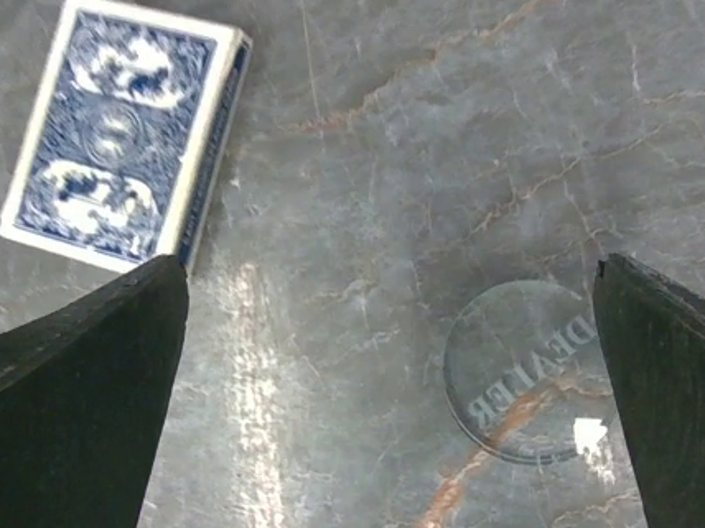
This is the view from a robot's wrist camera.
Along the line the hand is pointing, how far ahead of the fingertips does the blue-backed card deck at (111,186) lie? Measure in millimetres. 70 millimetres along the approach axis.
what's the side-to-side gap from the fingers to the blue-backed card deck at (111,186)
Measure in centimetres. From here, 9.5 centimetres to the left.
